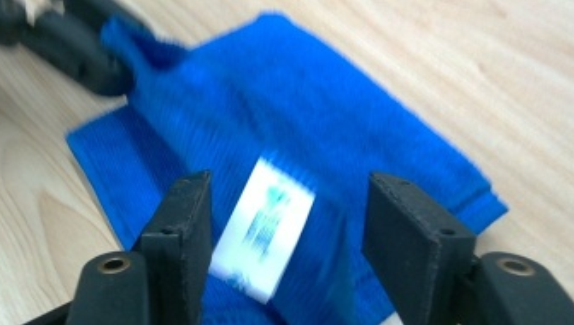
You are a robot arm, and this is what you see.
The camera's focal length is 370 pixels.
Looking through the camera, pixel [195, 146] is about 143 mm away.
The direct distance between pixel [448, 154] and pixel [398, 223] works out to 87 mm.
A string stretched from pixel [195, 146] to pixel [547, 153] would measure 170 mm.
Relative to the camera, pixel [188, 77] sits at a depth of 156 mm.
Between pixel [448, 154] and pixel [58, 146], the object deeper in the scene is pixel [58, 146].
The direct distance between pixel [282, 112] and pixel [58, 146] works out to 119 mm.
